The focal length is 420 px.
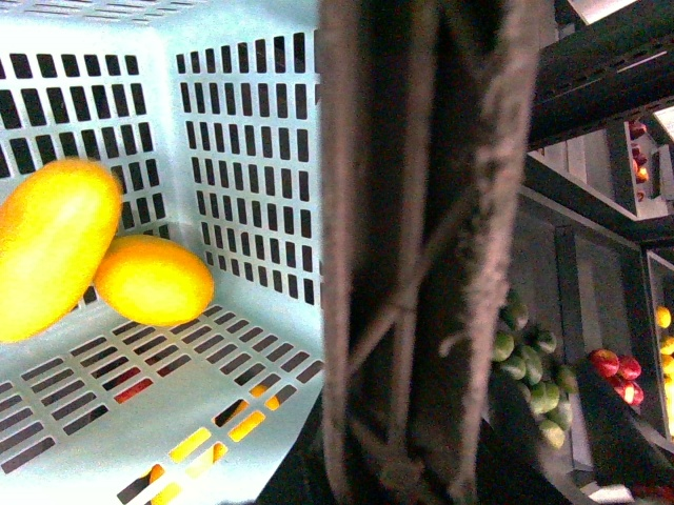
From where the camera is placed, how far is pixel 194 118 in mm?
295

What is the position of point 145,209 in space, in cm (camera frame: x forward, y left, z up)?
(30.6, 14.0, 3.6)

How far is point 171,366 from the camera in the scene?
27.2cm

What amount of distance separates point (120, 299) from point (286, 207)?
118 mm

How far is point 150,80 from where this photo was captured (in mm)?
286

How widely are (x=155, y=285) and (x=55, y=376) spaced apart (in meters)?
0.080

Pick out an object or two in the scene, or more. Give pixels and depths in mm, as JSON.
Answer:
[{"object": "rounder lemon", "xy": [153, 281], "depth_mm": 264}]

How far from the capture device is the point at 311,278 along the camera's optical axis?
280mm

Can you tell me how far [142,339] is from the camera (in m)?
0.292

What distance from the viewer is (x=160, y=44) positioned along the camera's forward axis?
281 mm

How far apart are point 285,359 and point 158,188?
0.157 metres

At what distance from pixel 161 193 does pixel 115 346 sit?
0.114m

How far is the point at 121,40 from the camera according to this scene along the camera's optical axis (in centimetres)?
26.9

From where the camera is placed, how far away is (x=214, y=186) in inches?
12.06

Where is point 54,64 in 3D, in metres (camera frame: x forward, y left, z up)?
(0.257, 0.174, 0.120)
